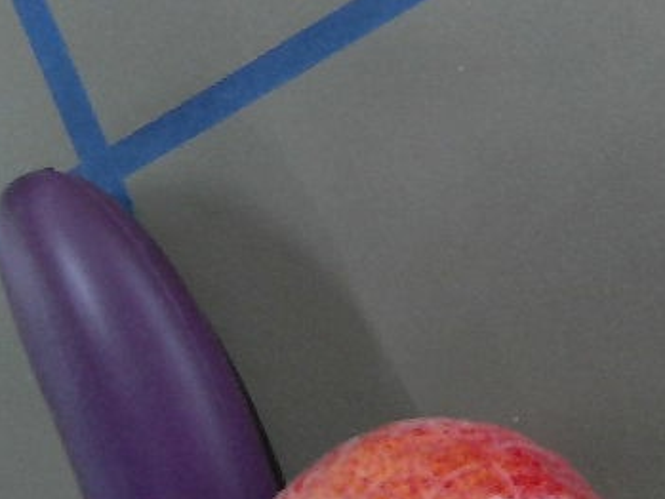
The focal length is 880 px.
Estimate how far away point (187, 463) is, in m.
0.19
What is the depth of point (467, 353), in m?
0.21
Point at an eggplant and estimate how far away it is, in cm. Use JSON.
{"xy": [170, 456], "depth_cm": 19.1}
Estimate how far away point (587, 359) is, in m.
0.20
